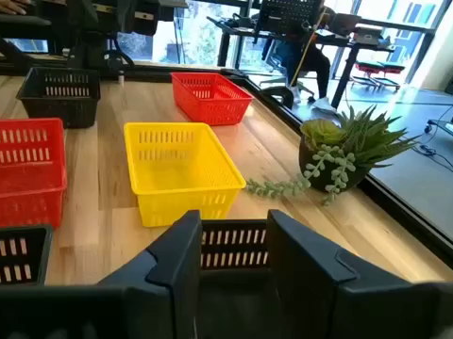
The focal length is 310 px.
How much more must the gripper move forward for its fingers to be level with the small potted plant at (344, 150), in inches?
About 11 in.
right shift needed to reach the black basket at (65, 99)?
No.
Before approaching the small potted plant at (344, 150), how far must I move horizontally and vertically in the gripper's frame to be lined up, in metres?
Right by 0.16 m, down by 0.06 m.
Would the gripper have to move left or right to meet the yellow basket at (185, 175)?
Left.
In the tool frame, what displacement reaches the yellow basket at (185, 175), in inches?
Left by 2 in, down by 4 in, forward by 12 in.
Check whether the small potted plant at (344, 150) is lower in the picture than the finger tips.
No.
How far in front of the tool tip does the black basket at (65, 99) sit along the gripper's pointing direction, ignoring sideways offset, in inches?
About 14 in.
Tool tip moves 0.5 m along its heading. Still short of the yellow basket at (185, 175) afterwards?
No.
